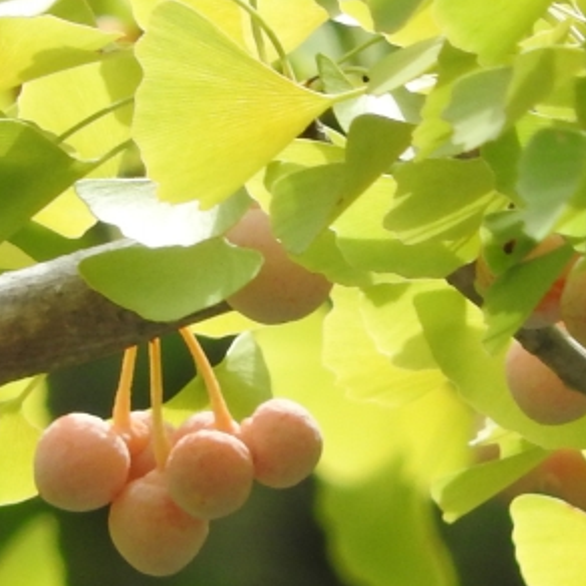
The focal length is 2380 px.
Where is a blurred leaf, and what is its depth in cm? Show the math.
Pixel: (490, 376)
Opposite edges: (416, 304), (584, 448)
Span in the image = √((584 − 416)² + (448 − 304)²) = 221 px
Physical span ≈ 5.7 cm
Distance = focal length × physical span / span in the image = 2380 × 5.7 / 221 = 61.4 cm
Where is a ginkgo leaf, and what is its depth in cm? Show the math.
Pixel: (209, 109)
Opposite edges: (153, 15), (251, 175)
Span in the image = √((251 − 153)² + (175 − 15)²) = 188 px
Physical span ≈ 4.0 cm
Distance = focal length × physical span / span in the image = 2380 × 4.0 / 188 = 50.6 cm
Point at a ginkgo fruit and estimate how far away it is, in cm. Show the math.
Pixel: (273, 275)
Opposite edges: (243, 215), (298, 318)
Span in the image = √((298 − 243)² + (318 − 215)²) = 117 px
Physical span ≈ 2.8 cm
Distance = focal length × physical span / span in the image = 2380 × 2.8 / 117 = 57.0 cm
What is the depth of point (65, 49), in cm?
54.6
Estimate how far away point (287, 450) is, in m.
0.64
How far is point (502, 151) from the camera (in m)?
0.48
